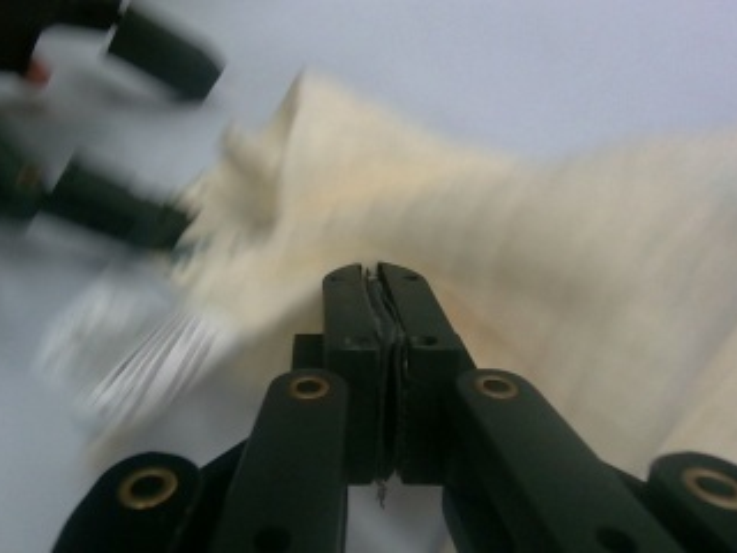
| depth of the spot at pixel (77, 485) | 13 cm. |
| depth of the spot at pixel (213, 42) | 23 cm. |
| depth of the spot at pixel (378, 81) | 22 cm. |
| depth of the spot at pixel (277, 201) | 17 cm. |
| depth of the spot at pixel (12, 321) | 15 cm. |
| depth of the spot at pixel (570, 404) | 13 cm. |
